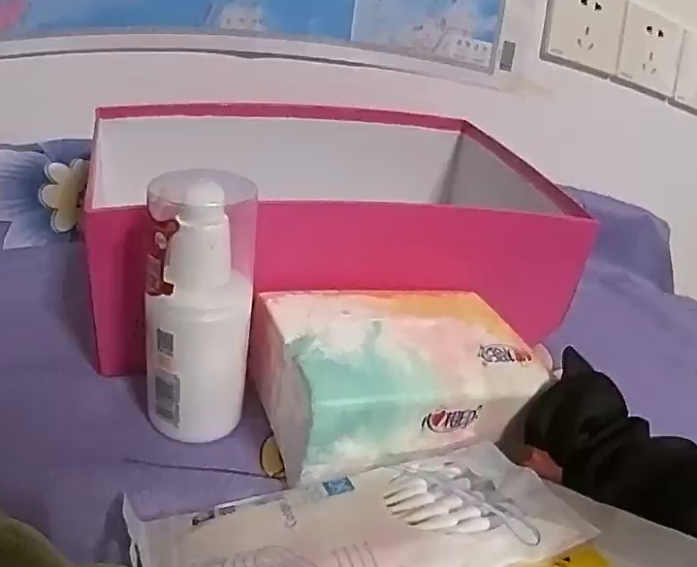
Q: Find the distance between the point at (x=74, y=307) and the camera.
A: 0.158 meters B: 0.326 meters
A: B
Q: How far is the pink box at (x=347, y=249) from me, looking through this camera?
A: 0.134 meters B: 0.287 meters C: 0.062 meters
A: B
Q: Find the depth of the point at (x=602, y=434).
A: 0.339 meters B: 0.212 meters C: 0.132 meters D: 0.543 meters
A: B
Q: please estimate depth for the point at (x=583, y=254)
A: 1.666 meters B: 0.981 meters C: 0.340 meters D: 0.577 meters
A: C
